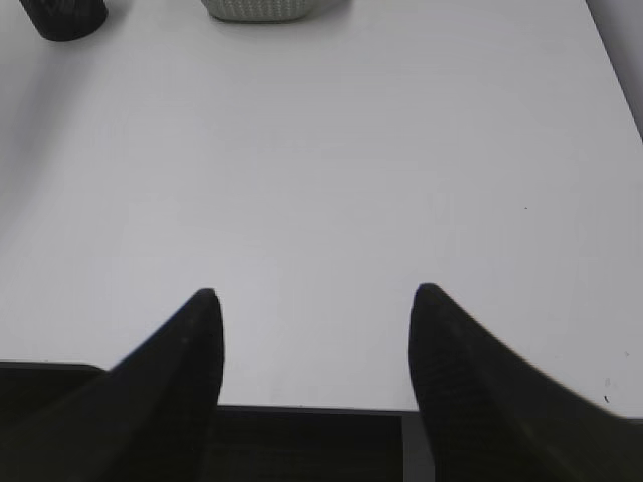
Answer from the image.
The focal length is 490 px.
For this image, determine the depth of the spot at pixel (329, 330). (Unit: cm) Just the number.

34.7

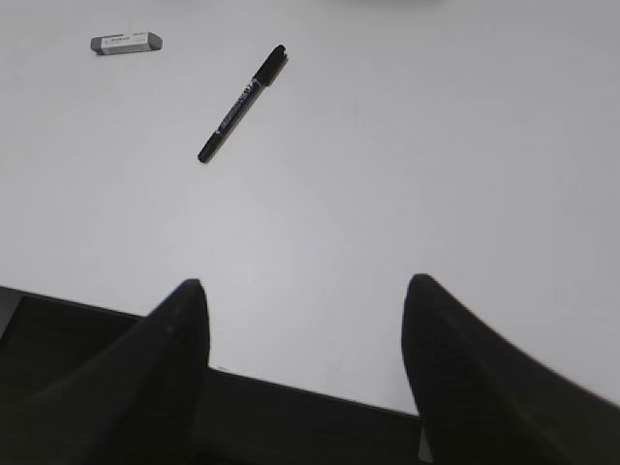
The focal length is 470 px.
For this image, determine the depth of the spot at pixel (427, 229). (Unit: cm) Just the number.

35.2

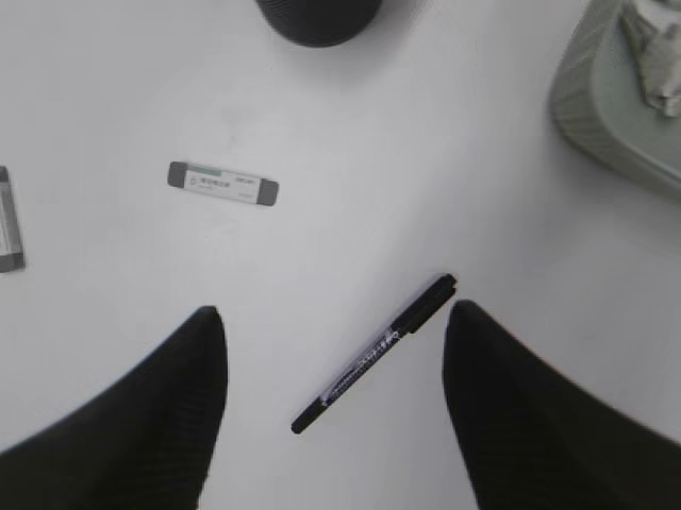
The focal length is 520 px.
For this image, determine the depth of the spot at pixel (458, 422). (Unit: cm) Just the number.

11.2

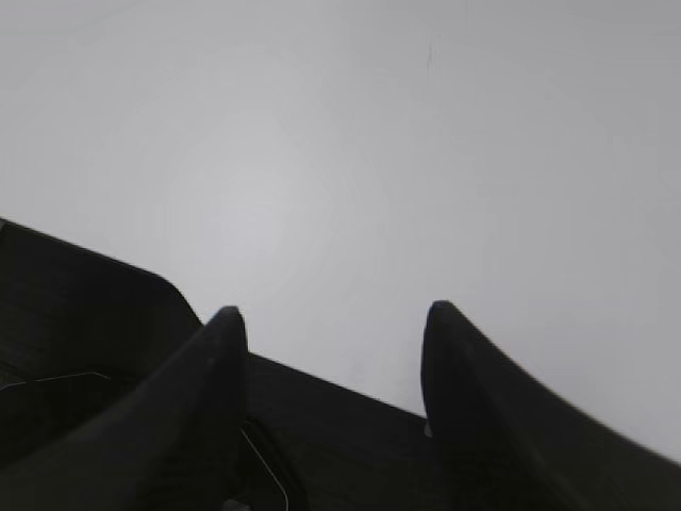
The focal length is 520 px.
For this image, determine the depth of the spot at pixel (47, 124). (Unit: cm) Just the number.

34.7

